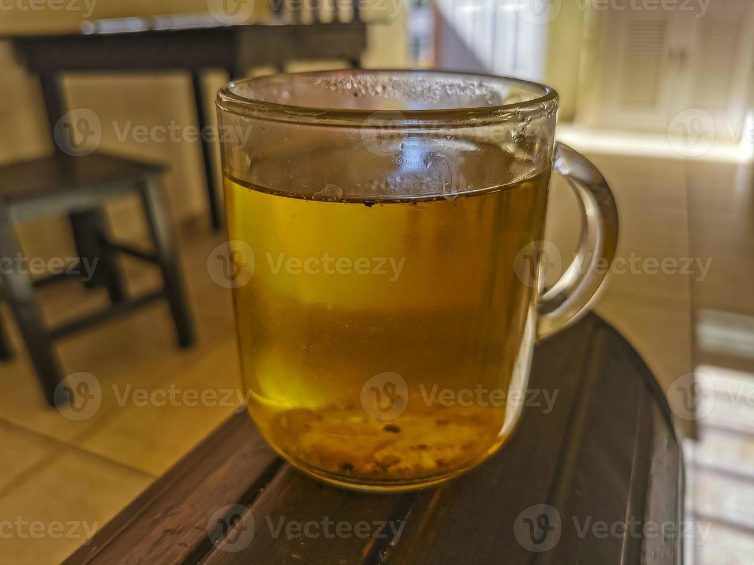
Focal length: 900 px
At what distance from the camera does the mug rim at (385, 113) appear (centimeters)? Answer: 20.1
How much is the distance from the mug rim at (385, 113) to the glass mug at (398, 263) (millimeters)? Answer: 35
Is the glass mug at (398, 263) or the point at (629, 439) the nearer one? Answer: glass mug at (398, 263)
